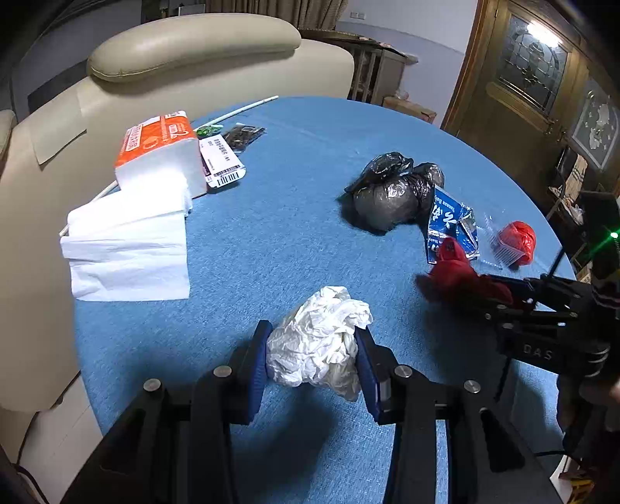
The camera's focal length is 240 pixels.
deeper of the small dark sachet located at column 242, row 134 and the thin white stick located at column 240, row 110	The thin white stick.
measured depth of the barcode-labelled card located at column 223, row 163	24 cm.
the point at column 351, row 456 camera depth	11 cm.
depth reading for the blue counter located at column 271, row 240	21 cm.
distance camera to the point at column 165, row 327	15 cm.
the crumpled white tissue wad located at column 320, row 340-the orange-and-white tissue pack located at column 158, row 155 closer to camera	The crumpled white tissue wad.
viewer distance to the point at column 296, row 432	12 cm.
